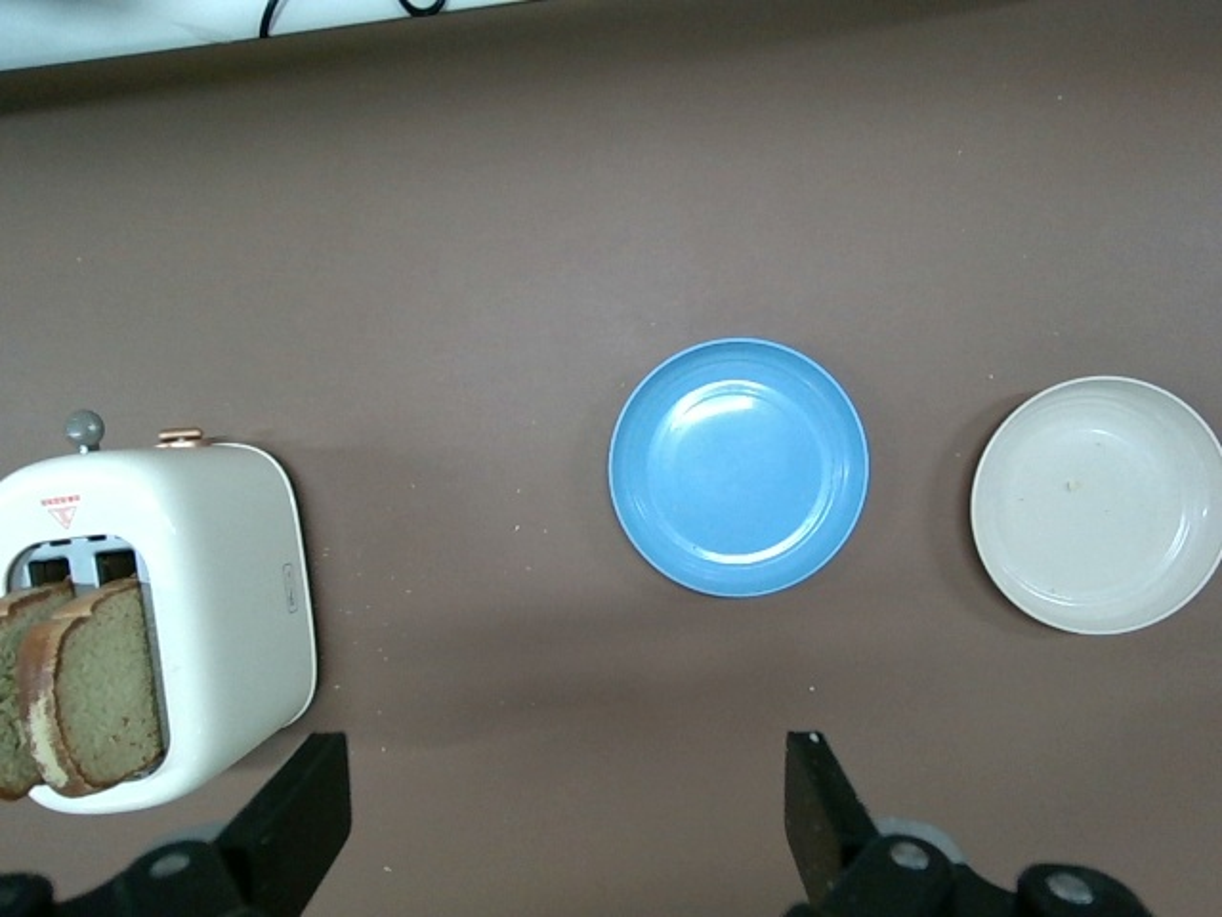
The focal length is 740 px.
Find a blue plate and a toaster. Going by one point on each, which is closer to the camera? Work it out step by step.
Blue plate: at (739, 457), depth ≈ 58.3 cm
Toaster: at (193, 514), depth ≈ 45.9 cm
Compare the depths: 45.9 < 58.3
Closer: toaster
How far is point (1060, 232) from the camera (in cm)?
57.8
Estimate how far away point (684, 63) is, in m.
0.58
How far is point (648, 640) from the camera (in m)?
0.60
